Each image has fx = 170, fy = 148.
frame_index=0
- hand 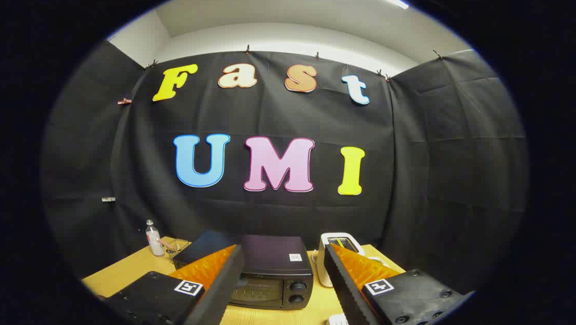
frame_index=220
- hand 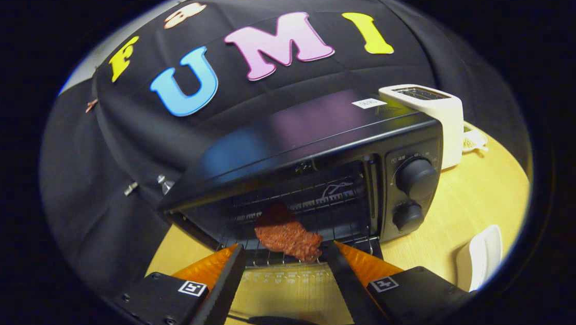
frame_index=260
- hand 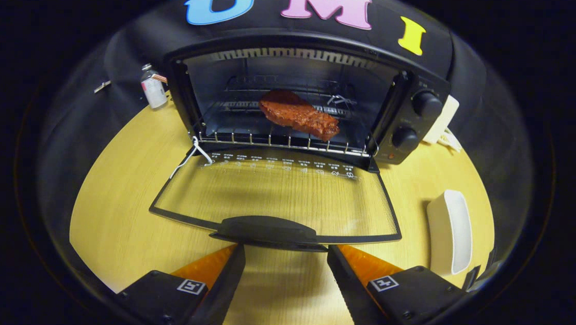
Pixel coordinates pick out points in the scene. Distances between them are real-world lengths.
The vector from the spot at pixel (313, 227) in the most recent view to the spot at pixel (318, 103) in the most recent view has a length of 23.0 cm.
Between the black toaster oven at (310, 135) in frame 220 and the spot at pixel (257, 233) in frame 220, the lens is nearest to the black toaster oven at (310, 135) in frame 220.
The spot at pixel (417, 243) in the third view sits 15.9 cm from the camera.
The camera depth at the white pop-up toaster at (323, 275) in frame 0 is 41.9 cm.
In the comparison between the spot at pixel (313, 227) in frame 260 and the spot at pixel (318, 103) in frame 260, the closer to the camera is the spot at pixel (313, 227) in frame 260.
